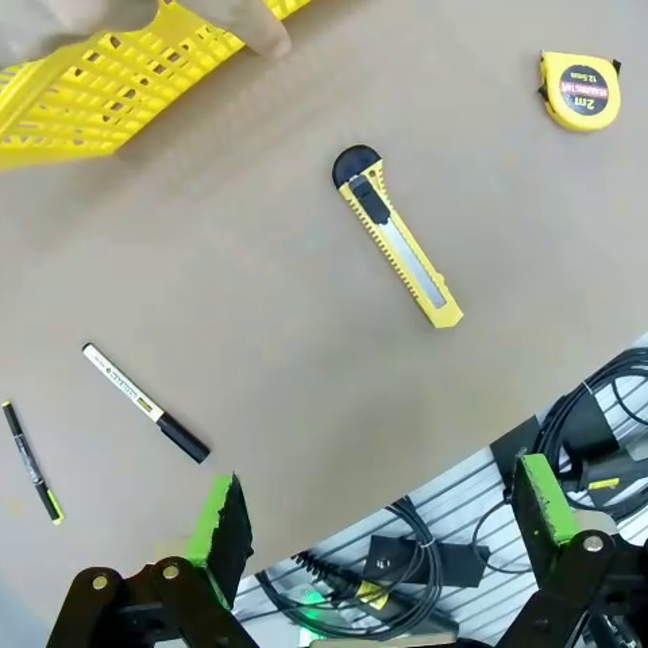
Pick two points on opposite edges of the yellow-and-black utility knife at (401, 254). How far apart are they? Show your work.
Actual span ≈ 14.2 cm
Edges: (347, 150), (440, 327)
Span in the image = √((440 − 347)² + (327 − 150)²) = 200 px
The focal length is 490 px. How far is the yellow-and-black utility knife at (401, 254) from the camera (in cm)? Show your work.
Distance from the camera = focal length × actual span / span in the image = 490 × 14.2 / 200 = 34.8 cm
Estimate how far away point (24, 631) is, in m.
0.463
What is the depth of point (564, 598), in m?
0.077
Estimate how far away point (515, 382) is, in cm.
36.1
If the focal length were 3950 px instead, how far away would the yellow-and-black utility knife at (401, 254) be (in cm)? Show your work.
Distance from the camera = focal length × actual span / span in the image = 3950 × 14.2 / 200 = 280.4 cm
